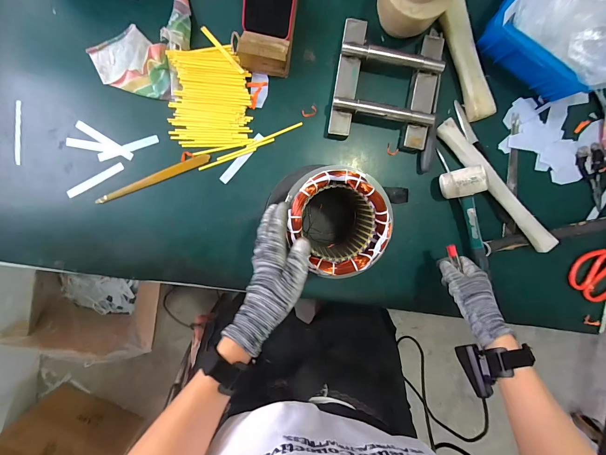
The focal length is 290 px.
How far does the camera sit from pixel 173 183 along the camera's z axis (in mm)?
535

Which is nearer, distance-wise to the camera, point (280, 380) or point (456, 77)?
point (280, 380)

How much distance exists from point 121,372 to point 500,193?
1.408 metres

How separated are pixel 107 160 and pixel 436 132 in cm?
59.4

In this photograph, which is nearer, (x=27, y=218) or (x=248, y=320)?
(x=248, y=320)

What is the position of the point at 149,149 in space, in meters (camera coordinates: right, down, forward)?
(-0.277, -0.140, 0.531)

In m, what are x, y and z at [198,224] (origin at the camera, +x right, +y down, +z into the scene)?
(-0.192, -0.006, 0.544)

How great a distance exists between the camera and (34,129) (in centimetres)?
51.6

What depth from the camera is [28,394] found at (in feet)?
3.789

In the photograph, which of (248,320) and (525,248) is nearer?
(248,320)

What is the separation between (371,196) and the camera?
384 mm

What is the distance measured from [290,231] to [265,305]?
10.0 centimetres

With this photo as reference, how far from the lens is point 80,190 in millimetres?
527

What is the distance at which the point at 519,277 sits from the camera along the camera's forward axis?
1.925 ft

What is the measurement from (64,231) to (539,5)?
86.0 cm

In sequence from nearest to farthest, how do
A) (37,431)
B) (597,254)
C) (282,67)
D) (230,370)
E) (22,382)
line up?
1. (230,370)
2. (282,67)
3. (597,254)
4. (37,431)
5. (22,382)

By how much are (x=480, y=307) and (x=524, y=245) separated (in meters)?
0.228

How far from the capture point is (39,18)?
51.1cm

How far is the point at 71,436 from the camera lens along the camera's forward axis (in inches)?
41.89

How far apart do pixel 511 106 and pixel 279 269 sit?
53.7cm

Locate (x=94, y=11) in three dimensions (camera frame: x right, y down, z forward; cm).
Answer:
(-36.4, -37.7, 51.5)

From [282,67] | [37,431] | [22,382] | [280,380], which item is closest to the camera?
[280,380]

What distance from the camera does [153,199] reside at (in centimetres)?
53.5
